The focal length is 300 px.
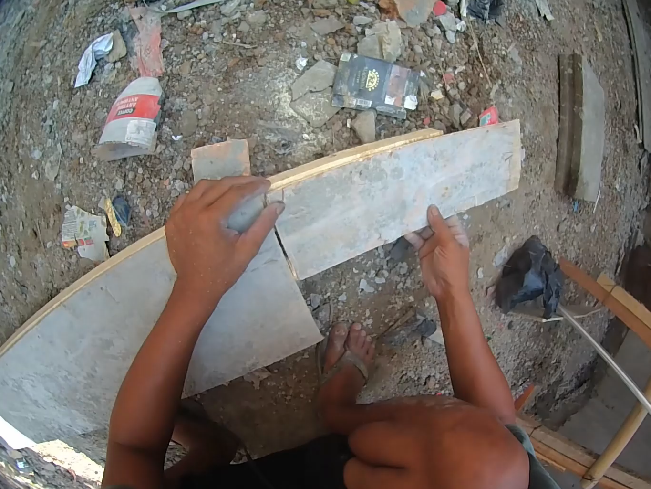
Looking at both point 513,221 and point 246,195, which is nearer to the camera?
point 246,195

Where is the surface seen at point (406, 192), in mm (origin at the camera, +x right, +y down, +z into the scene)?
(105, -69, 371)

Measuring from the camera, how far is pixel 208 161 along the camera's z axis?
33.4 centimetres

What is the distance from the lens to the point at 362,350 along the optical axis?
51.6cm

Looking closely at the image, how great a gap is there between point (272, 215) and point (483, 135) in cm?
31.4

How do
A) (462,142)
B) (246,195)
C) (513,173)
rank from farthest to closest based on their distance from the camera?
(513,173)
(462,142)
(246,195)

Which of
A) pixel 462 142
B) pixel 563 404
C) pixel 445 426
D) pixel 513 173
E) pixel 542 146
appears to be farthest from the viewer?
pixel 563 404

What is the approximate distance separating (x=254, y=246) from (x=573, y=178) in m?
0.77

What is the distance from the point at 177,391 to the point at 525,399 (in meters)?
1.16

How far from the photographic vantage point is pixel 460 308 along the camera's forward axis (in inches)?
14.62

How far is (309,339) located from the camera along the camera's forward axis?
1.387ft

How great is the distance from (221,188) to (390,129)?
0.884 feet

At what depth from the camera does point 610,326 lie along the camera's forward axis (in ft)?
3.54

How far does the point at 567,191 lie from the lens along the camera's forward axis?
0.57 meters

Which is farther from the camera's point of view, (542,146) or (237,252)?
(542,146)

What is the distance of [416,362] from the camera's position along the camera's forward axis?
0.60m

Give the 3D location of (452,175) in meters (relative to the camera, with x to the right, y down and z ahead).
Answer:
(0.177, -0.099, 0.379)

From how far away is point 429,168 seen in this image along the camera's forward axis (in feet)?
1.20

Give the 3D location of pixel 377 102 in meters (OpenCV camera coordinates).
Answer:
(0.068, -0.207, 0.386)

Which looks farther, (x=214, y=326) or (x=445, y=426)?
(x=214, y=326)

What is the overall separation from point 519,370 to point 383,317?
65.0cm

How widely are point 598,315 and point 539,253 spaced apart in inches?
38.39

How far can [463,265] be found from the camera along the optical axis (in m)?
0.38
